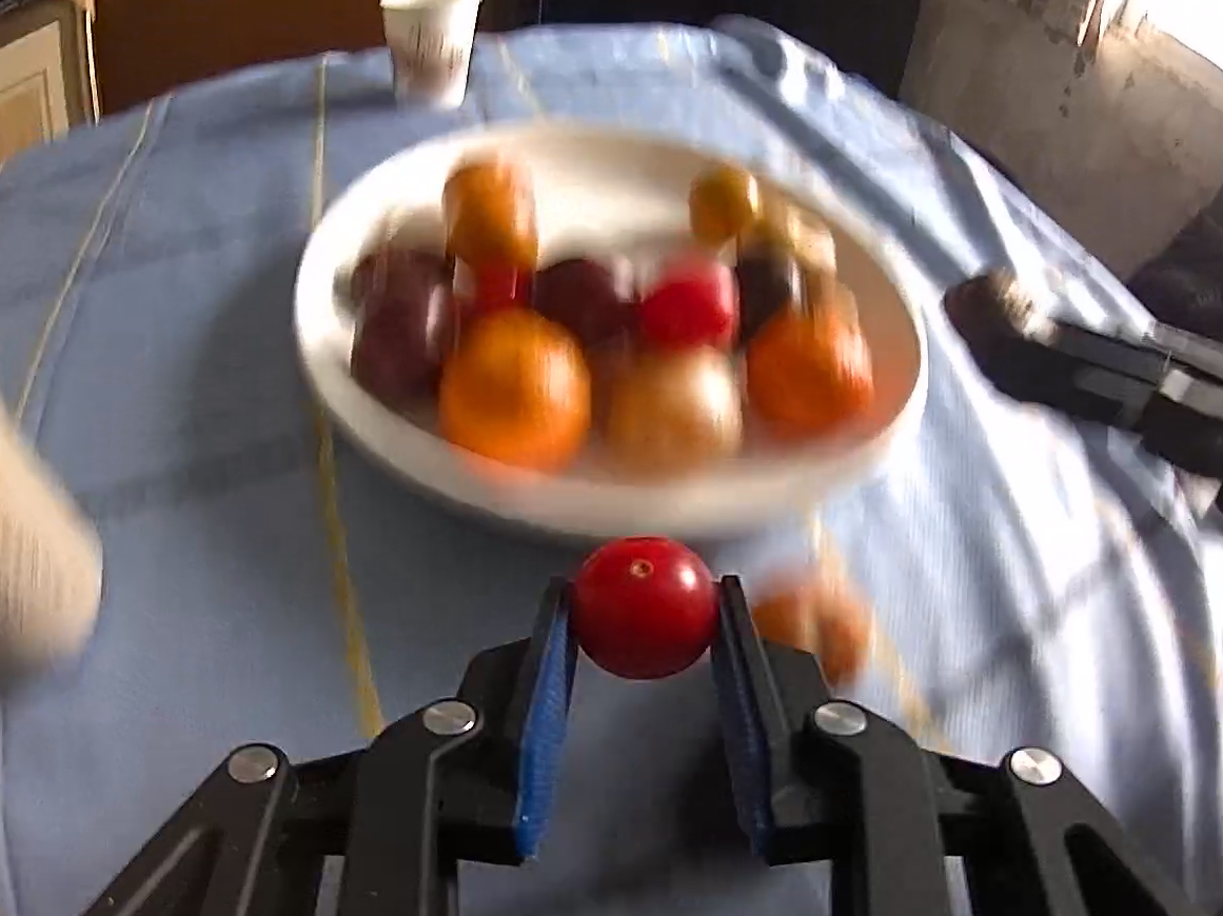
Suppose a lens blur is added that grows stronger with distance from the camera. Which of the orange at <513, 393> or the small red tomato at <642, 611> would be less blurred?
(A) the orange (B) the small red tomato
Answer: B
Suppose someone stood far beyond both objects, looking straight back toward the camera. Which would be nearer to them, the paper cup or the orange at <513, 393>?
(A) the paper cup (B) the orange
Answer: A
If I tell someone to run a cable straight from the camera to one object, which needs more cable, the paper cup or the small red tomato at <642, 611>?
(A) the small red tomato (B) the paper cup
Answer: B
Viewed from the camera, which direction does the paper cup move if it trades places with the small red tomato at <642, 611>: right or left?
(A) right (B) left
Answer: A
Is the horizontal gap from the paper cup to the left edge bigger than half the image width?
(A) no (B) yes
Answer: A
